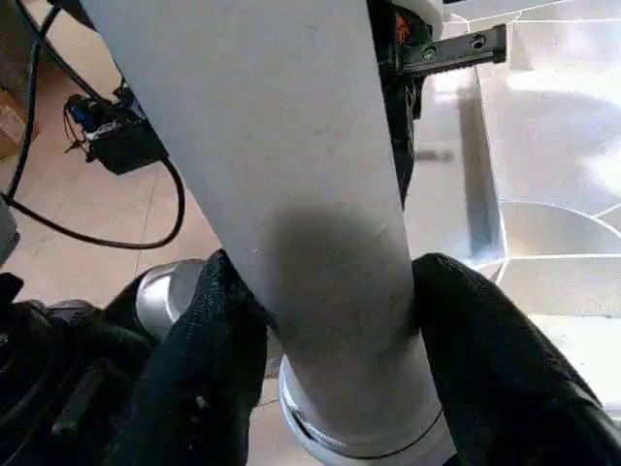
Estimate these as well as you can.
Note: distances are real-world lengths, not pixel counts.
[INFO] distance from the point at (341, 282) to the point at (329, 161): 2.6 centimeters
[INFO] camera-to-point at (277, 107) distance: 5.9 centimeters
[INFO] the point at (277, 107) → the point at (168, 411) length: 5.2 centimeters
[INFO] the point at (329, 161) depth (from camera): 6.4 centimeters
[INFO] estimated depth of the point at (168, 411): 6.3 centimeters
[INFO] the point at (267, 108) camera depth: 5.9 centimeters
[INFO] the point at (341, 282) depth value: 7.7 centimeters
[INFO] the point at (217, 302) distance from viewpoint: 8.0 centimeters
